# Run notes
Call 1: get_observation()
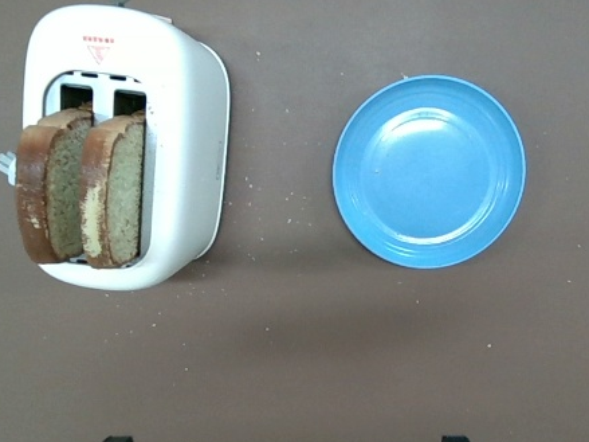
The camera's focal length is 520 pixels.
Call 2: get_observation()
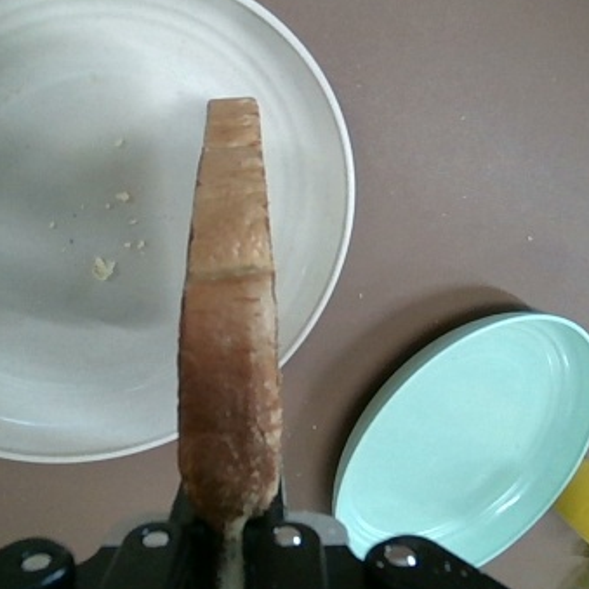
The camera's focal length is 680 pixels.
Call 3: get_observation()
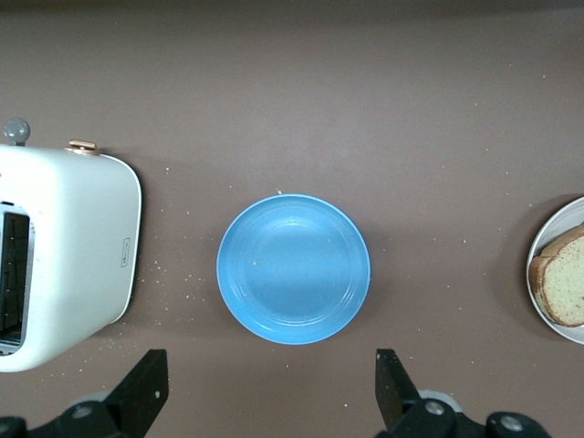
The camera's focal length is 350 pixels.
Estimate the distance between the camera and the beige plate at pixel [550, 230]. The distance between the lens and the beige plate at pixel [550, 230] is 44.6 cm.
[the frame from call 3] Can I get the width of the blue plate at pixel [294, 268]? The width across the blue plate at pixel [294, 268] works out to 19.8 cm.
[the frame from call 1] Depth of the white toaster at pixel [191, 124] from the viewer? From where the picture was taken, the white toaster at pixel [191, 124] is about 41.1 cm away.
